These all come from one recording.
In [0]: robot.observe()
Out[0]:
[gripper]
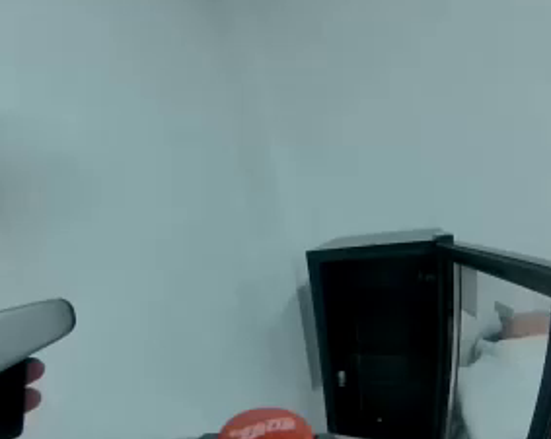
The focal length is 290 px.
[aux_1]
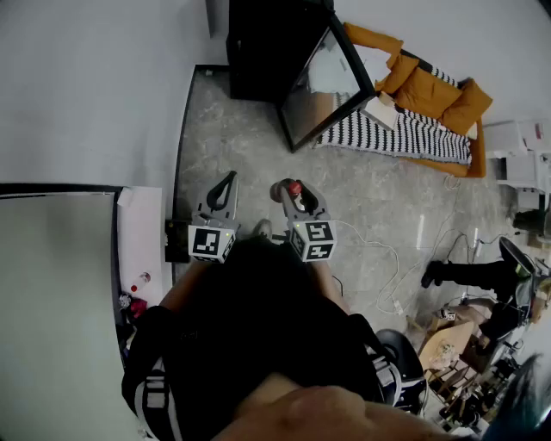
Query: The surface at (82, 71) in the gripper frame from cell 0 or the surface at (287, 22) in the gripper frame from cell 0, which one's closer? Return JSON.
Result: {"estimate": "surface at (82, 71) in the gripper frame from cell 0"}
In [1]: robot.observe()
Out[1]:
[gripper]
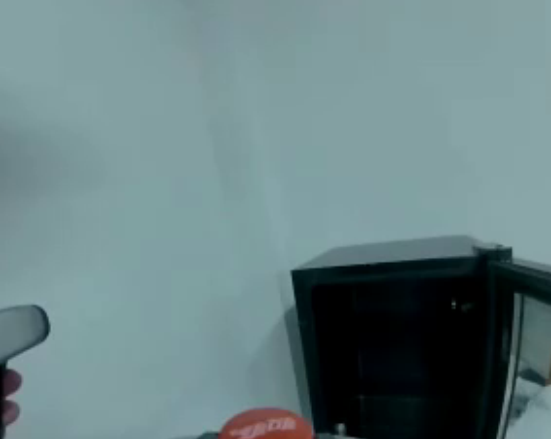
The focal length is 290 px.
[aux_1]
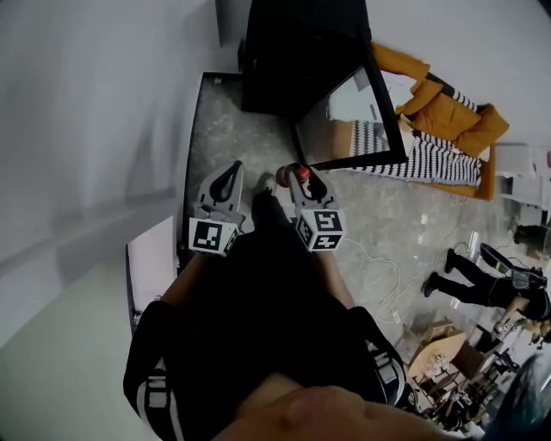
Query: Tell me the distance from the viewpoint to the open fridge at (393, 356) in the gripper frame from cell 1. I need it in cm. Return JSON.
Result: {"estimate_cm": 73}
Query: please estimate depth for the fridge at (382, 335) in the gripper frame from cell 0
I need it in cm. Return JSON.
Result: {"estimate_cm": 99}
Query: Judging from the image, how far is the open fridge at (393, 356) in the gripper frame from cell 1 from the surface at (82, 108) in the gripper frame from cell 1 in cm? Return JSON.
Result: {"estimate_cm": 100}
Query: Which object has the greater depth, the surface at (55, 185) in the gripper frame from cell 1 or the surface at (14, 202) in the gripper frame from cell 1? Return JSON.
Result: {"estimate": "surface at (55, 185) in the gripper frame from cell 1"}
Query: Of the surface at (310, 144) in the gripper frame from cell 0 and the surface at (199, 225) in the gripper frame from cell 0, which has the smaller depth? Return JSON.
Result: {"estimate": "surface at (199, 225) in the gripper frame from cell 0"}
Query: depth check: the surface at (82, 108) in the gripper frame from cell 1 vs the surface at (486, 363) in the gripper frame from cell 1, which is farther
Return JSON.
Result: {"estimate": "surface at (82, 108) in the gripper frame from cell 1"}
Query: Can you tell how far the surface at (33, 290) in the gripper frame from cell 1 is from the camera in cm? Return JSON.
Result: {"estimate_cm": 41}
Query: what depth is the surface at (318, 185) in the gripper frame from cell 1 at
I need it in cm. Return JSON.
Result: {"estimate_cm": 88}
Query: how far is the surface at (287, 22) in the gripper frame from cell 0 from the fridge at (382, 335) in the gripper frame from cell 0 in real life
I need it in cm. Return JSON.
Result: {"estimate_cm": 130}
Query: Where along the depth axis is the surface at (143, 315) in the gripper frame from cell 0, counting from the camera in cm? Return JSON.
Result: {"estimate_cm": 67}
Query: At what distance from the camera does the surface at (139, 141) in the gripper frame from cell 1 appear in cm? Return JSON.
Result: {"estimate_cm": 71}
